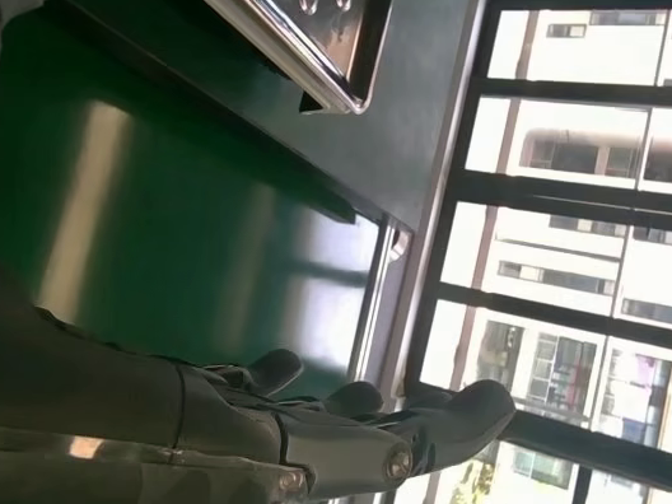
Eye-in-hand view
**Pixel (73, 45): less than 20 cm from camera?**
No

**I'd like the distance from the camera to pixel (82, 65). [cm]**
Roughly 36.0 cm.

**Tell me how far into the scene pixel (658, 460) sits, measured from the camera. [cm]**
Its depth is about 260.1 cm.

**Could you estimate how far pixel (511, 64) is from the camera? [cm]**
326.1 cm or so.

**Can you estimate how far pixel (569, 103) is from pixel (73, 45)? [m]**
Close to 3.238 m.

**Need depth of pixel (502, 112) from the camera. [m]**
The camera is 3.224 m from pixel (502, 112).

